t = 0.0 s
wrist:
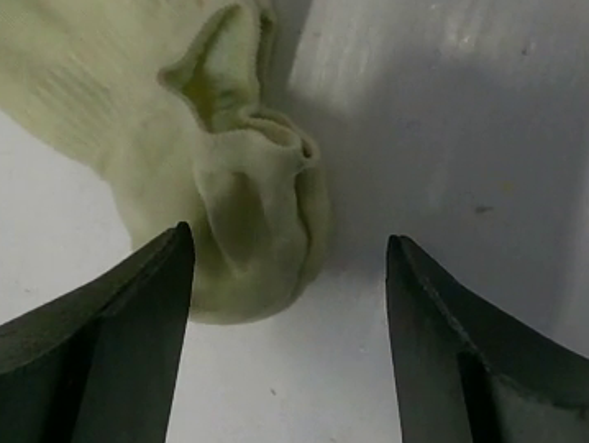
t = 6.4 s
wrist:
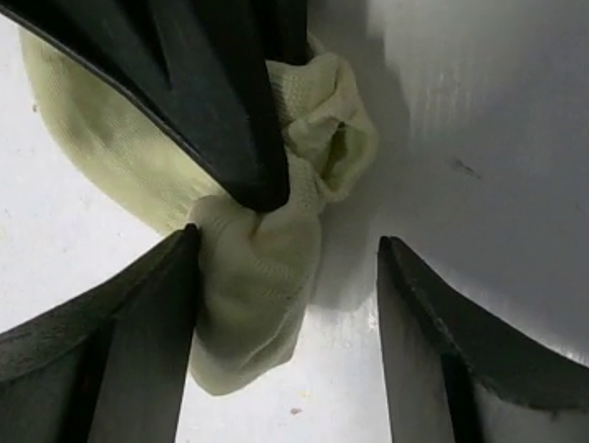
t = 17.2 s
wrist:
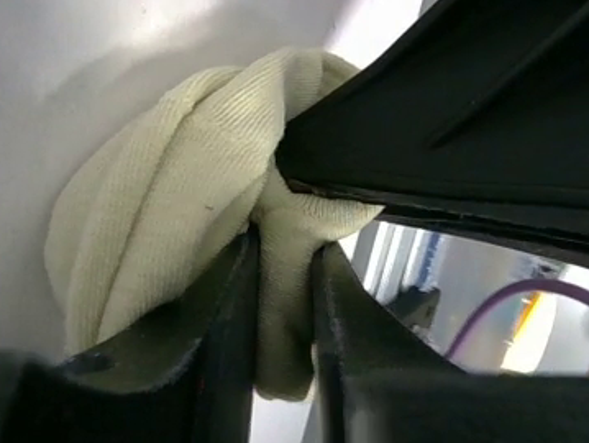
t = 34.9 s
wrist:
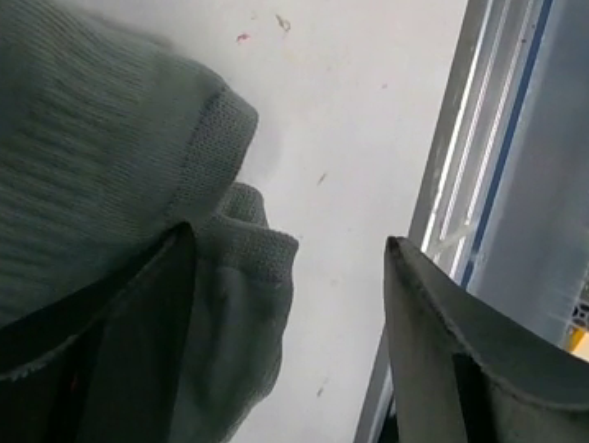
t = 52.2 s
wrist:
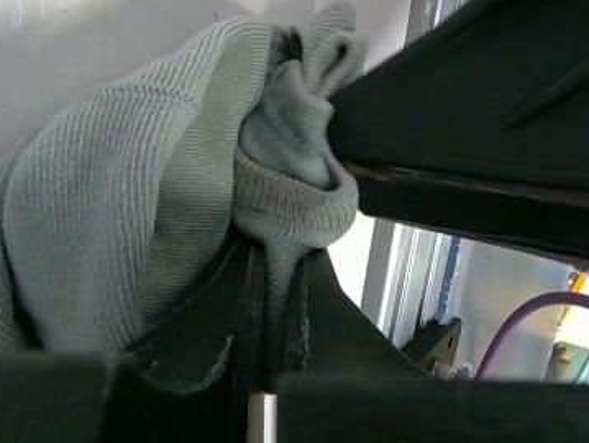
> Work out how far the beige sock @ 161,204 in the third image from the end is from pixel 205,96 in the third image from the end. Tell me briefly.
Best guess: 23 mm.
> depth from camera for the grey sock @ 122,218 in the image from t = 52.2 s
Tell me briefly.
It's 96 mm away.
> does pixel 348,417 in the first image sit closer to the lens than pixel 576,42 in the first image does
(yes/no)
No.
